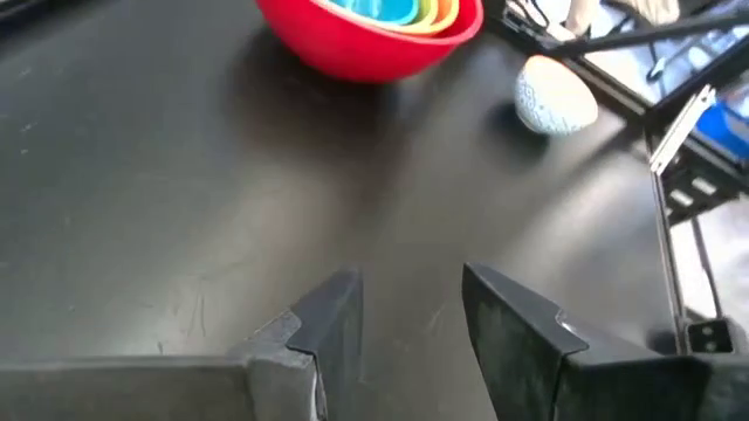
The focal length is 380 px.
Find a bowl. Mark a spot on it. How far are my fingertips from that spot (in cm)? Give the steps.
Where the fingertips would meet: at (412, 280), depth ≈ 11.0 cm
Bowl: at (555, 99), depth ≈ 48.6 cm
Forward = object depth - fingertip depth = 48.6 - 11.0 = 37.6 cm
Right of the fingertips ≈ 21.9 cm
Down from the fingertips ≈ -16.6 cm
Distance = √(forward² + right² + down²) = √(37.6² + 21.9² + (-16.6)²) = 46.6 cm
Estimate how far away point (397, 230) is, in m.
0.361
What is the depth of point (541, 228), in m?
0.451
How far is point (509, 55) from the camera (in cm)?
65.7
